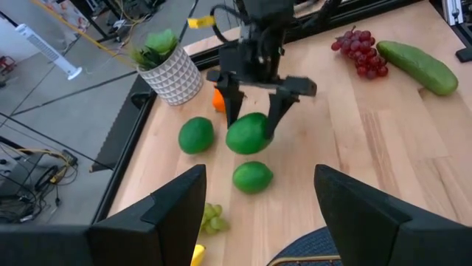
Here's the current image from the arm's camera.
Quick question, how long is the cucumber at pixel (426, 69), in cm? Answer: About 15.1 cm
